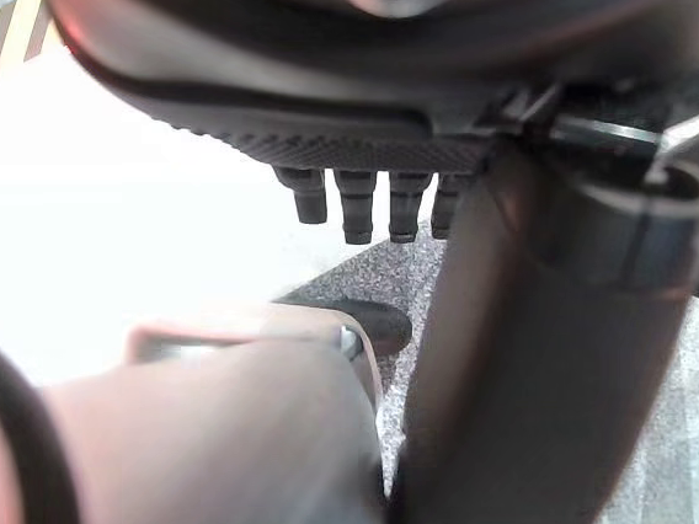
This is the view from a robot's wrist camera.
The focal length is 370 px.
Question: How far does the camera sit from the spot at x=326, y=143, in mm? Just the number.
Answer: 75

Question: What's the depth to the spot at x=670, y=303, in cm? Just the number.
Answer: 6.7

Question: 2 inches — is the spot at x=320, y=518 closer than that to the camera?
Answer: nope

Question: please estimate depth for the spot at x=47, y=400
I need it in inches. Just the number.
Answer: 3.8

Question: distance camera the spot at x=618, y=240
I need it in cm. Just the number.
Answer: 5.9

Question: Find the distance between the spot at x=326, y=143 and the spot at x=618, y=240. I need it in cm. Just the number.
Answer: 5.5

